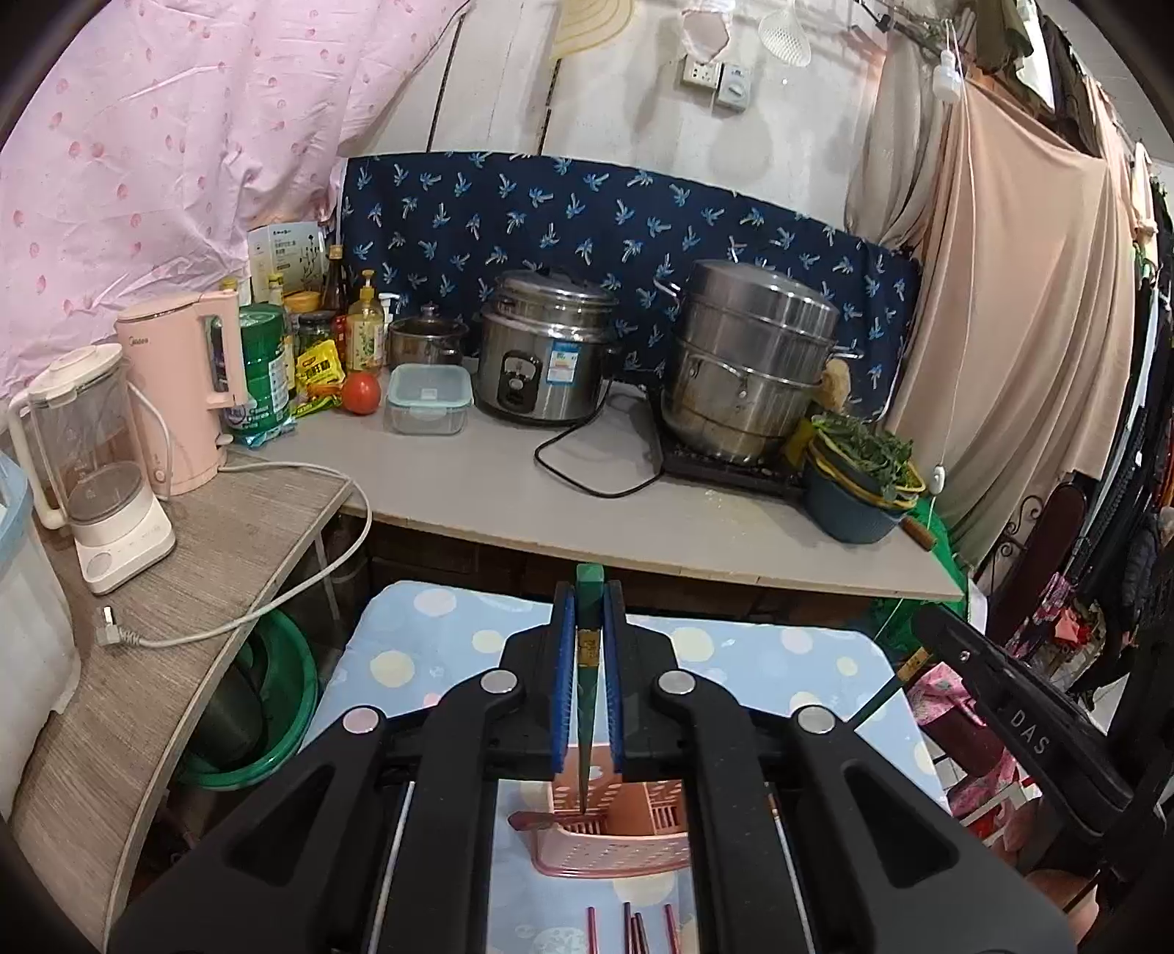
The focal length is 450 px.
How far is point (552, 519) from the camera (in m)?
0.603
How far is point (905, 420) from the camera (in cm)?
93.2
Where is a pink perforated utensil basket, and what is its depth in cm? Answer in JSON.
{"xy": [633, 829], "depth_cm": 24.3}
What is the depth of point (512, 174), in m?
0.818
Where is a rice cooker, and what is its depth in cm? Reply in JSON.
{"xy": [548, 339], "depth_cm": 73.0}
